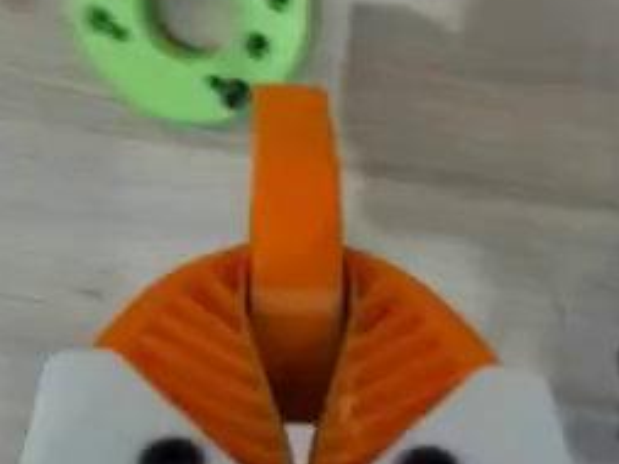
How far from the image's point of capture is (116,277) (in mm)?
398

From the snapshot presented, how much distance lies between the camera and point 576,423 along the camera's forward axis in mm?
399

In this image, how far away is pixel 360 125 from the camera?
36.1cm

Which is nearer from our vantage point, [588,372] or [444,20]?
[444,20]

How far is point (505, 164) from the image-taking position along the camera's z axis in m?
0.360

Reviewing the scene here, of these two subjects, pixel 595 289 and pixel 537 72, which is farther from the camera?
pixel 595 289

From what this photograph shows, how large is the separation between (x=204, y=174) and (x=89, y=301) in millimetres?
84

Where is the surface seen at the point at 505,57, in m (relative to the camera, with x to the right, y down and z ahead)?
(0.075, -0.067, 0.345)

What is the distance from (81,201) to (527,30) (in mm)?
197

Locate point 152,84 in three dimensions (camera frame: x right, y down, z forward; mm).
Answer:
(-61, -57, 343)

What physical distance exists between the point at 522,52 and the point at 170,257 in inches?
6.70

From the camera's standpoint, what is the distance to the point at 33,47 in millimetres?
362

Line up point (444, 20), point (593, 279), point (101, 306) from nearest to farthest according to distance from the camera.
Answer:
point (444, 20), point (593, 279), point (101, 306)

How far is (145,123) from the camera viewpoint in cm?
36.9

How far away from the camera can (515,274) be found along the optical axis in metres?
0.378

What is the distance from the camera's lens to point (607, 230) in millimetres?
366

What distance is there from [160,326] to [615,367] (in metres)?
0.275

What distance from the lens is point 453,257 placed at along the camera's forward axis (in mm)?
378

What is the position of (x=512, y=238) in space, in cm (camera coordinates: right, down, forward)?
(8.3, 0.2, 37.2)

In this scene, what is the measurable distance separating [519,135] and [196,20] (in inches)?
5.30

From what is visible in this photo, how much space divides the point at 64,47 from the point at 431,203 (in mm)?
163

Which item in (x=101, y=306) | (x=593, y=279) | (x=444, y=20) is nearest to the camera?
(x=444, y=20)
